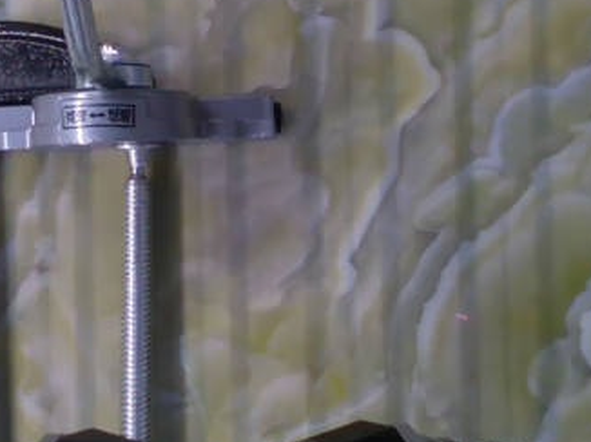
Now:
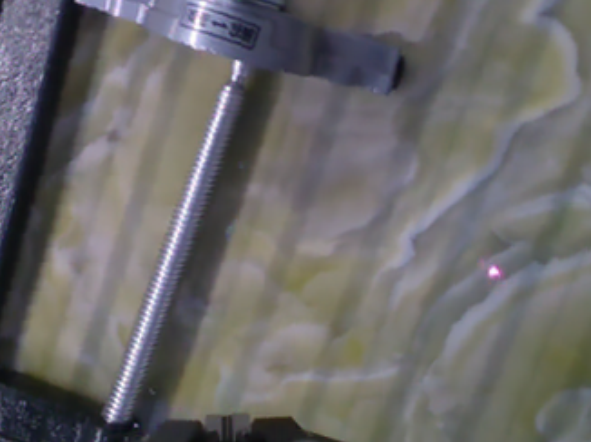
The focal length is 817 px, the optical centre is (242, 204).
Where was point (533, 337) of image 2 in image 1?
[494, 310]
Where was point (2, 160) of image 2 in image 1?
out of view
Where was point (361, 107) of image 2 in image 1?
[259, 159]
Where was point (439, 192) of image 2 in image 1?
[357, 210]
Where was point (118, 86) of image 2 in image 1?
[32, 219]
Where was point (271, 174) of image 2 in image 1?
[200, 249]
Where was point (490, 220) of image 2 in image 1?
[411, 217]
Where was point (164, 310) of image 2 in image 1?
[145, 413]
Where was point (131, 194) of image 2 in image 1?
[78, 315]
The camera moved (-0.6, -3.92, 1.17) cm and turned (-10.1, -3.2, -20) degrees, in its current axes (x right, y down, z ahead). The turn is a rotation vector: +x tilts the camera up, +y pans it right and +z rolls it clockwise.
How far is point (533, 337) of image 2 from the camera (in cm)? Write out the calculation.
In image 1: (494, 310)
Lens distortion: small
With the camera's turn undone = (494, 310) rotated by (10.1, 3.2, 20) degrees = (512, 257)
Shift in y = 257 − 337 = -80 px
Pixels from centre = 257 − 204 = 53 px
Depth = (focal length × move down − pixels from centre × move ahead) ÷ shift = (817 × (-3.92) − 53 × 1.17) ÷ (-80) = (-3202.64 − 62.01) ÷ (-80) = -3264.65 ÷ (-80) = 40.8 cm
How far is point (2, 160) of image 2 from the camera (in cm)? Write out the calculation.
In image 1: out of view, so can't triangulate
Estimated depth ≈ 40.0 cm
